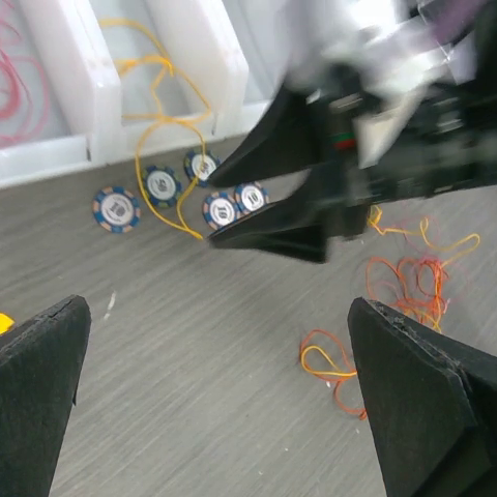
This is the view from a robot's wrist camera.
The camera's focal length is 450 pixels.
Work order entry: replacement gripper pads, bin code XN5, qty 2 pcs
How big is the gap between the gripper tips and the chips @ column 117, row 207? Measure in mm. Answer in a sentence.
The Euclidean distance from the gripper fingertips to the chips @ column 117, row 207 is 258 millimetres.
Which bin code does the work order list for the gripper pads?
The bin code listed is XN5.
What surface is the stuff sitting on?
A grey, wood-grain-looking surface.
How far is the point @ column 18, row 165 displaced sideways from the gripper fingers? Measure in mm. Answer in a sentence.
Taken left-right from the claw, the point @ column 18, row 165 is located 147 millimetres left.
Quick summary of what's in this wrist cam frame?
A blurry black robot gripper reaches in over a grey surface with several poker chips, loose yellow, orange and red string, and a white divided container, with black gripper fingers at the lower edges.
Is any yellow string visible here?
Yes, there is yellow string in view.
